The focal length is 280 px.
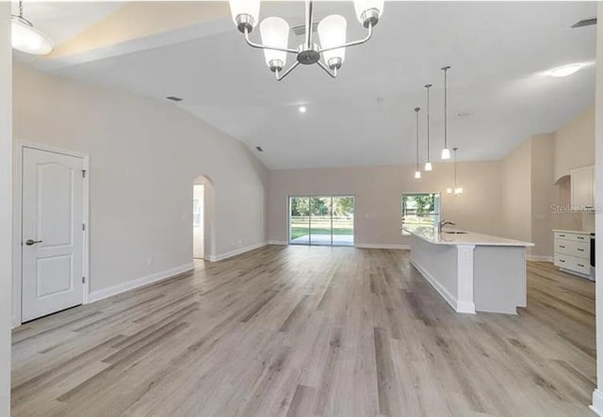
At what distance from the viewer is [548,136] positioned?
6.81 meters

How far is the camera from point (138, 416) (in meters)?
1.77

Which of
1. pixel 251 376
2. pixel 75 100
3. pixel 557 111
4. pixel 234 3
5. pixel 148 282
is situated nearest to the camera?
pixel 234 3

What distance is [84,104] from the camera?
3.86 metres

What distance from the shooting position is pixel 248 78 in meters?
3.84

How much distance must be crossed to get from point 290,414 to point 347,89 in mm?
4024

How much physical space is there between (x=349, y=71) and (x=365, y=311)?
3115mm

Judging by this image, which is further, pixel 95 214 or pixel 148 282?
pixel 148 282

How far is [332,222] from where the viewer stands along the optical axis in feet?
33.4

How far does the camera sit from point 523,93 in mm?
5188

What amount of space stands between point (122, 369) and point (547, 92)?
7.52 metres

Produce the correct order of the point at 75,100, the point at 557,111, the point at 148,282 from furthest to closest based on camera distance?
the point at 557,111, the point at 148,282, the point at 75,100

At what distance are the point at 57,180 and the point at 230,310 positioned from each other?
2.76 m

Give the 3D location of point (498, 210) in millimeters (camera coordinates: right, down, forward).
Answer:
(6182, 59, 8719)

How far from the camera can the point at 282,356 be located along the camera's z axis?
249 cm

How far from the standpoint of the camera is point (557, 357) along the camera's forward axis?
97.0 inches

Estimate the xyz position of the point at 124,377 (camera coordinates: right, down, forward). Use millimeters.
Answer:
(-1376, 1321, 2168)

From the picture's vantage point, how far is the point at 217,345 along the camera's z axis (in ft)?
8.84

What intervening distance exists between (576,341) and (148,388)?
3.91m

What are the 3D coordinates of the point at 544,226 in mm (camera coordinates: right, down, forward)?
(5981, 441, 6863)

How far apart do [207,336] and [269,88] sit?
11.3 ft

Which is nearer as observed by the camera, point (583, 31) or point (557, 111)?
point (583, 31)
